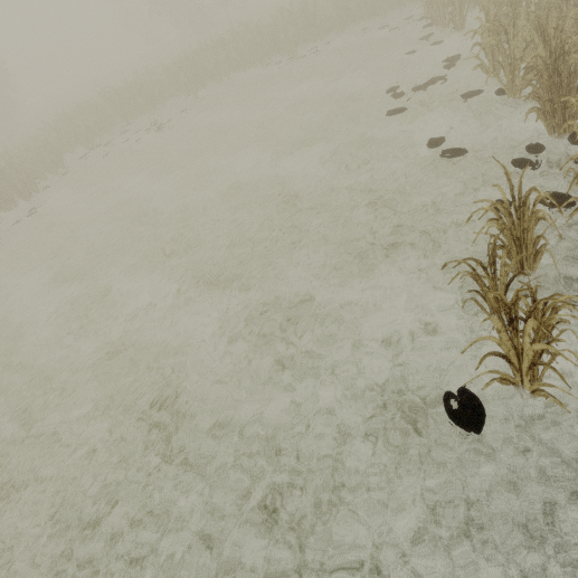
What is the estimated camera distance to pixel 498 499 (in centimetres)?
348

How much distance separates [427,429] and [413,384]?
0.59 m

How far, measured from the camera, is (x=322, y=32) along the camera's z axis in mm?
16955

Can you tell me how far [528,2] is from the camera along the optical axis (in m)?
7.24

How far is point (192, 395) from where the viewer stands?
5795mm

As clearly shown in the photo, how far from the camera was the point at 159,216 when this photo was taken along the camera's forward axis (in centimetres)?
1075

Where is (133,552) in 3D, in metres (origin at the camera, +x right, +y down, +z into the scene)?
(-1.89, 3.19, 4.51)

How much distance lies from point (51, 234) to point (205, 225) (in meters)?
7.52

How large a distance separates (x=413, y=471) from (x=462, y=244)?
3.48 m

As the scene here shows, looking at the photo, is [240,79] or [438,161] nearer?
[438,161]

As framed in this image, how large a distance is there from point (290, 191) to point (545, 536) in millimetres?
7599

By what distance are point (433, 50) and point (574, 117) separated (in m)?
7.58

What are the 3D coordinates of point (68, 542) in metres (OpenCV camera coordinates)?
(-2.93, 3.35, 4.90)

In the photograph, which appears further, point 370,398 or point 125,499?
point 125,499

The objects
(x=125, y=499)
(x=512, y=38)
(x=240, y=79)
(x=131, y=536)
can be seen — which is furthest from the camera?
(x=240, y=79)

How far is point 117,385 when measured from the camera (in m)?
6.58

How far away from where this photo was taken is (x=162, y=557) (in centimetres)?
435

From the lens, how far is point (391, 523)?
3735 millimetres

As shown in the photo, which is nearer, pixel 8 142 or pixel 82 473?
pixel 82 473

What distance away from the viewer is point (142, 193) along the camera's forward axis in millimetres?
12484

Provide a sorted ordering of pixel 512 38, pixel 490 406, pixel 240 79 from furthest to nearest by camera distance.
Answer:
pixel 240 79
pixel 512 38
pixel 490 406

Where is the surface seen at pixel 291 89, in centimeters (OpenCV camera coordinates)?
(9, -814, 1415)

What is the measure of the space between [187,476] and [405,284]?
4158mm
